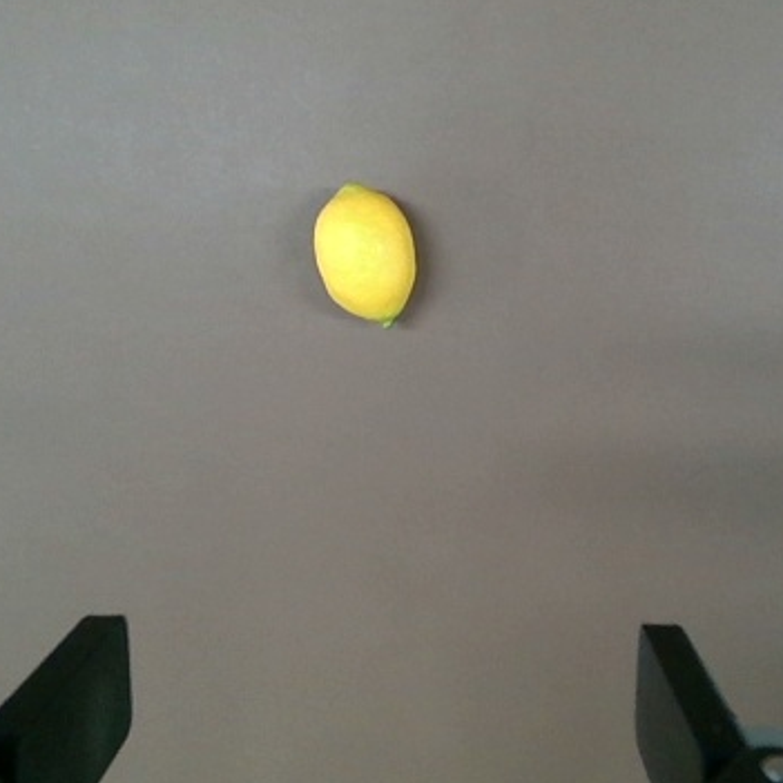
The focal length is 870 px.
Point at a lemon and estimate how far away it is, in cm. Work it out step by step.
Pixel: (366, 262)
Edges: (346, 307), (384, 195)
Size in pixels = sqrt((384 - 346)^2 + (307 - 195)^2) = 118 px
Actual size ≈ 7.5 cm
Depth = focal length * actual size / size in pixels = 870 * 7.5 / 118 = 55.3 cm
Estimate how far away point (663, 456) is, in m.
0.600
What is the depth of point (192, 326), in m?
0.600
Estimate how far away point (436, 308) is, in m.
0.593
